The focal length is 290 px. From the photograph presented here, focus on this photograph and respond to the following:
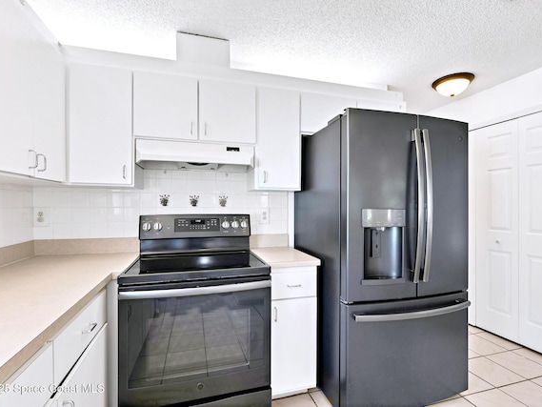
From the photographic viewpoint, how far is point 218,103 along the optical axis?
206cm

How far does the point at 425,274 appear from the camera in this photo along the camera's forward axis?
5.49 feet

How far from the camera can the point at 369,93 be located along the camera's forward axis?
2.40 m

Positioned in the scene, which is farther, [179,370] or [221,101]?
[221,101]

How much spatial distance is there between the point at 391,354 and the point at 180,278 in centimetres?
130

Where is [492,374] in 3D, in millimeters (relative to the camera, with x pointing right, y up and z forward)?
(1697, -1302, 2159)

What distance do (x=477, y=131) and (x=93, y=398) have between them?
3757 millimetres

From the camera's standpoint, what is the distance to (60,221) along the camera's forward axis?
2096 mm

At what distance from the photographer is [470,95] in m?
3.12

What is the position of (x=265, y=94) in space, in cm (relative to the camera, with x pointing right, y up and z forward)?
(-4, 81, 216)

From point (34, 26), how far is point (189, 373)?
193cm

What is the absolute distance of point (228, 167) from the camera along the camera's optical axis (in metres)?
2.28

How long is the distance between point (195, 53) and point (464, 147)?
6.36ft

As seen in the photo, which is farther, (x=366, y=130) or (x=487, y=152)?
(x=487, y=152)

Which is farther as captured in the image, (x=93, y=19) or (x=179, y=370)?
(x=93, y=19)

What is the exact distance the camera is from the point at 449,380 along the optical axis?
1.82 meters

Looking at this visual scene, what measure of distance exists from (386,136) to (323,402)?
172cm

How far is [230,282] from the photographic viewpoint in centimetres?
166

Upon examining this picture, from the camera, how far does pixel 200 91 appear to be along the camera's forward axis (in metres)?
2.02

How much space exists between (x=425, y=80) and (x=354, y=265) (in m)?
2.13

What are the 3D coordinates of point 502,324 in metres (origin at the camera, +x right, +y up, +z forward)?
(2.25, -1.18, 2.74)

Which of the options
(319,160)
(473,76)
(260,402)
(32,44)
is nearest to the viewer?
(32,44)

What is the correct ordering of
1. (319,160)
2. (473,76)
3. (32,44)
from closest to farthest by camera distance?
(32,44) → (319,160) → (473,76)
